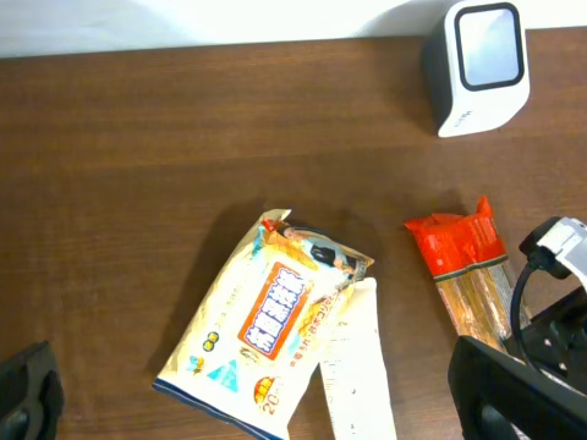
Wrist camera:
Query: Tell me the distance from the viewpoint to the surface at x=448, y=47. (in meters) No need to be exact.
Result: 0.42 m
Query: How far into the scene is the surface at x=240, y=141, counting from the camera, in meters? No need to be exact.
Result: 0.45 m
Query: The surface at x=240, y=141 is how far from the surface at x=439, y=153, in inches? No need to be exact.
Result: 9 in
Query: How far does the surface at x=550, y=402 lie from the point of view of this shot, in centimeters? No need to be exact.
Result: 7 cm
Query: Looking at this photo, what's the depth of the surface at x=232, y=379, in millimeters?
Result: 363 mm
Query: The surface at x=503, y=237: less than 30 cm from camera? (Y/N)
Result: N
